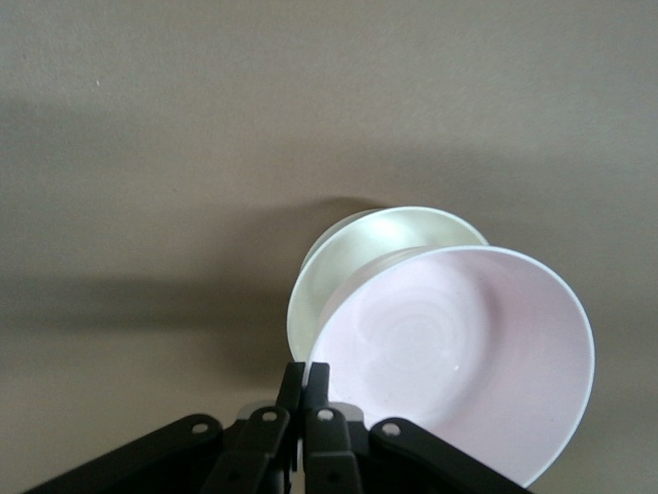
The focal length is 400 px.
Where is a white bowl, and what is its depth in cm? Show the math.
Location: (366, 236)
Edges: (287, 313), (445, 212)
Size in the image = sqrt((445 - 287)^2 + (313 - 212)^2) = 188 px
Real size ≈ 10.4 cm
Distance from the camera = focal length * real size / size in the image = 400 * 10.4 / 188 = 22.1 cm
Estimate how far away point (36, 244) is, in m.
0.199
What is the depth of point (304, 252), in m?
0.226
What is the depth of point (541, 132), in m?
0.230
